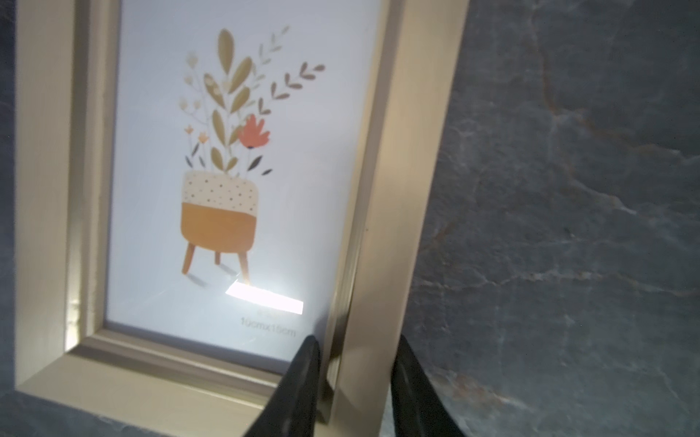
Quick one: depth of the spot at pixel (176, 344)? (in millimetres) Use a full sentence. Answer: In camera coordinates, the spot at pixel (176, 344) has a depth of 101 mm.
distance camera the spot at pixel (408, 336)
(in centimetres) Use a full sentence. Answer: In this image, the depth of the spot at pixel (408, 336) is roughly 10.0 cm.
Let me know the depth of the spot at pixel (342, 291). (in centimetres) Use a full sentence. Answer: The z-distance from the camera to the spot at pixel (342, 291) is 8.3 cm.
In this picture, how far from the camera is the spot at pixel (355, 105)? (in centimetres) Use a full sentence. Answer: The spot at pixel (355, 105) has a depth from the camera of 8.3 cm.
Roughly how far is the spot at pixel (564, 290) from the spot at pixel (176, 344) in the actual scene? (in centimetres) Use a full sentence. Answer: Measured point to point, the spot at pixel (564, 290) and the spot at pixel (176, 344) are 15.3 cm apart.
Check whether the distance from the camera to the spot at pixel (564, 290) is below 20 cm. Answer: Yep.
